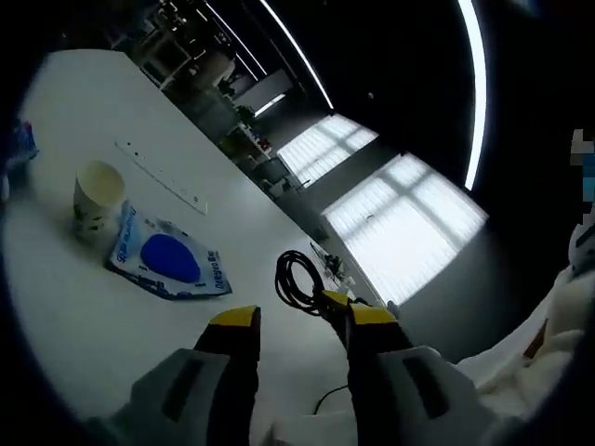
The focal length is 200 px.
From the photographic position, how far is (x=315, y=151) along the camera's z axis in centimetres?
383.5

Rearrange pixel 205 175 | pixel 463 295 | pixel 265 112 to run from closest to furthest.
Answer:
pixel 205 175
pixel 463 295
pixel 265 112

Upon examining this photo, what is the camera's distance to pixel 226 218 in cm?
53.2

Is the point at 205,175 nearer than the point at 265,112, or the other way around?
the point at 205,175

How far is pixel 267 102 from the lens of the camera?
4.927 meters

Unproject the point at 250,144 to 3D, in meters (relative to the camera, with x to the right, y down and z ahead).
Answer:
(-1.022, -1.451, 3.460)

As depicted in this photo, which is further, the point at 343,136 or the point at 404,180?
the point at 343,136

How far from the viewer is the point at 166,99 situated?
0.592 metres

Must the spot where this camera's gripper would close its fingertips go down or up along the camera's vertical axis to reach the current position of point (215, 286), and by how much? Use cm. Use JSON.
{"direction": "down", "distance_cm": 6.2}

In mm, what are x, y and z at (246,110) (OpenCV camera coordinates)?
(-1053, -2032, 3097)

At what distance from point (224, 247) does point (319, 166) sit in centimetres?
334.0

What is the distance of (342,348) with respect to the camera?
0.598 m

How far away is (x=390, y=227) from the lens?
2391 mm

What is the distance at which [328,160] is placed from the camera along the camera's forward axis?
11.631 ft

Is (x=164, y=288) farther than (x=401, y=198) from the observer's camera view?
No

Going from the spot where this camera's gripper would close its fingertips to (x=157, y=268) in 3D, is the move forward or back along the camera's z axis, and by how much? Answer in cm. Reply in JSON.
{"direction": "forward", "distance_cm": 8.5}

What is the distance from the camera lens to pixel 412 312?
1.745 metres

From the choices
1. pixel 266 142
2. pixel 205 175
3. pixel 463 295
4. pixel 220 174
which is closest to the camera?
pixel 205 175

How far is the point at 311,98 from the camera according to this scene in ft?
16.065

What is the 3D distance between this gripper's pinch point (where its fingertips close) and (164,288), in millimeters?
207

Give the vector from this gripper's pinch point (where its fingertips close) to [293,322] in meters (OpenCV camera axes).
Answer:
(-0.026, 0.221, 0.344)

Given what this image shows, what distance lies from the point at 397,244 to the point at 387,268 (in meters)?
0.334

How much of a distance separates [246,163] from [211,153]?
94.12 inches

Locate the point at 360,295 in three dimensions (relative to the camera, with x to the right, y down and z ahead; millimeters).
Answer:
(656, 871, 2108)

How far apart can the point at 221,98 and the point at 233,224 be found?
52.03 inches

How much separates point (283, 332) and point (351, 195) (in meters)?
2.697

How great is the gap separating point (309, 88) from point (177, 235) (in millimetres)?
5620
